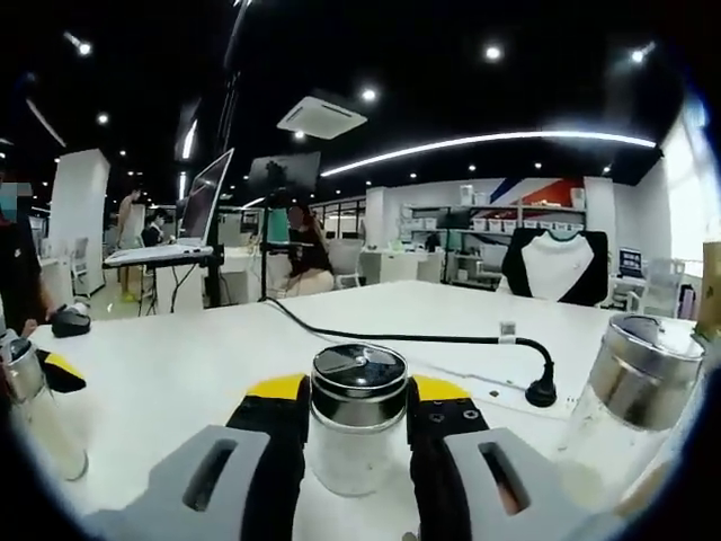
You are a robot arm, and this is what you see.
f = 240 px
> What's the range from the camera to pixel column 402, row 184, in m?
5.74 metres
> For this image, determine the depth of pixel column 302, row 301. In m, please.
0.55 metres
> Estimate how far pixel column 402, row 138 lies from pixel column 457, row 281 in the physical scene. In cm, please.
304 centimetres
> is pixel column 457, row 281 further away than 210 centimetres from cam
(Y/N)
Y
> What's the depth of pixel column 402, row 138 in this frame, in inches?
148 inches
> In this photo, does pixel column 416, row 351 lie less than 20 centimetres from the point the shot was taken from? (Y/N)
N
